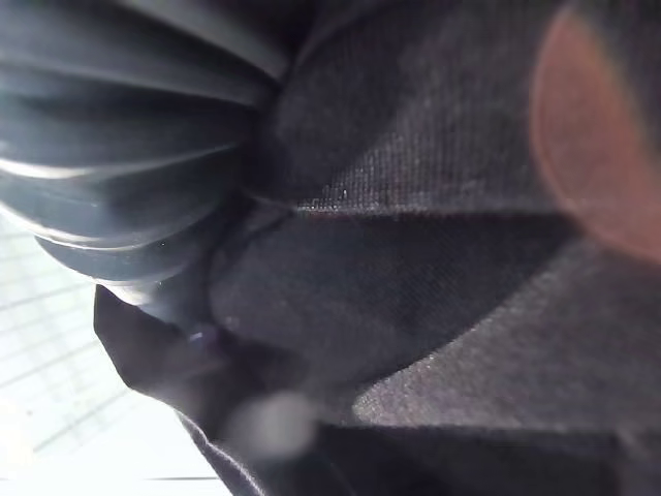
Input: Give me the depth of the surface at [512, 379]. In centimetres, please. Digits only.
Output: 9.2
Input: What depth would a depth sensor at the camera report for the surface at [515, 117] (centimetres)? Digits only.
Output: 7.7
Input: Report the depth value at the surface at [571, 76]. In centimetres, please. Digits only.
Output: 7.2
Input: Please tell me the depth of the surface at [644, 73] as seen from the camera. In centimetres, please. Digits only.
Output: 6.8
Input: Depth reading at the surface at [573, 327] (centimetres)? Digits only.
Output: 7.9
